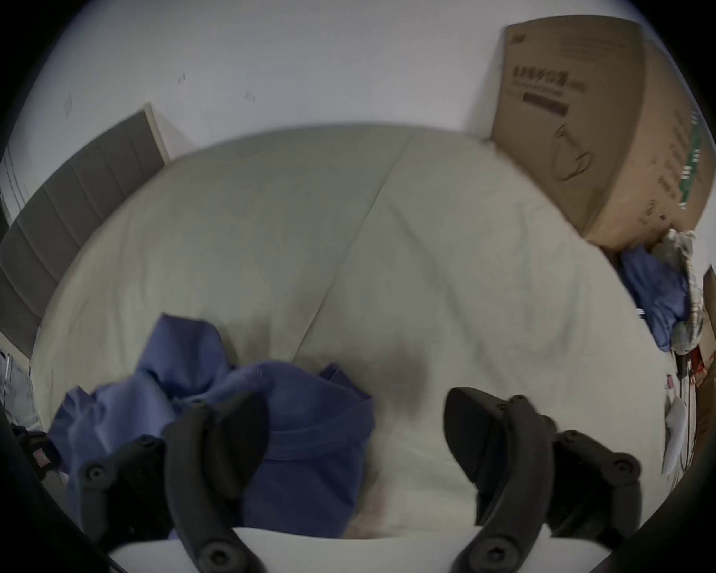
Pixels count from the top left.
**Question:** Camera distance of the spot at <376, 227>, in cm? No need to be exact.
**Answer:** 24 cm.

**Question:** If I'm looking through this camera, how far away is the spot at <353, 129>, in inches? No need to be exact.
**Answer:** 21 in.

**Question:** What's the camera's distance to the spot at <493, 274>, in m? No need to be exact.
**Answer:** 0.20 m.

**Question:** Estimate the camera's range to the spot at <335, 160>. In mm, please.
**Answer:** 370 mm.

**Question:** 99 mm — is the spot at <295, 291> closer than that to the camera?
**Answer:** Nope.

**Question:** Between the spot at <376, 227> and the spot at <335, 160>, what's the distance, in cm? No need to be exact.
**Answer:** 22 cm.

